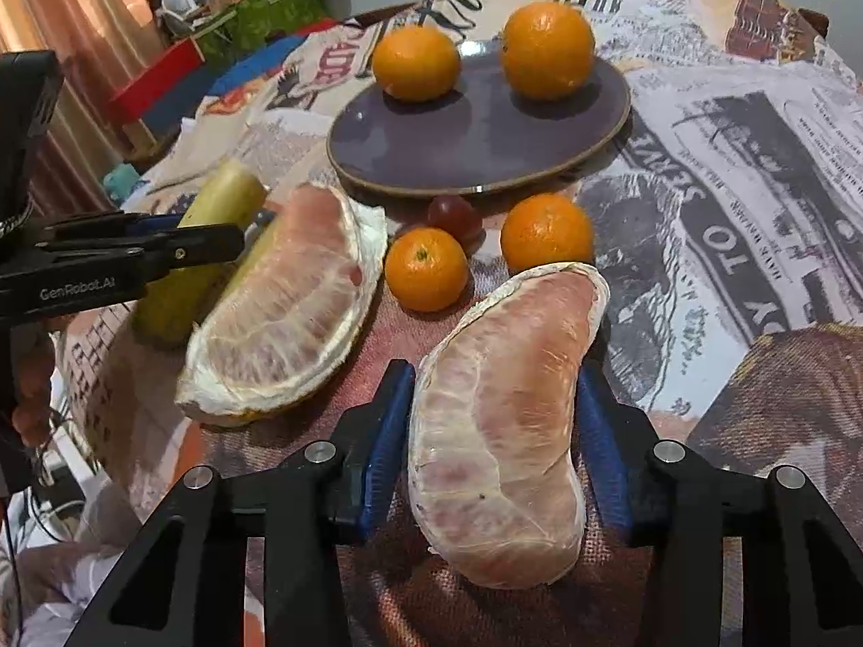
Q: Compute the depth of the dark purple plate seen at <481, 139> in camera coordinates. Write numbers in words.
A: two hundred forty-eight millimetres
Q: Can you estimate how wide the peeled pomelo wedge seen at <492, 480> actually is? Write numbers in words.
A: forty millimetres
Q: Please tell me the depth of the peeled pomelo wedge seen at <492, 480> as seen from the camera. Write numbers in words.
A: eighty-seven millimetres
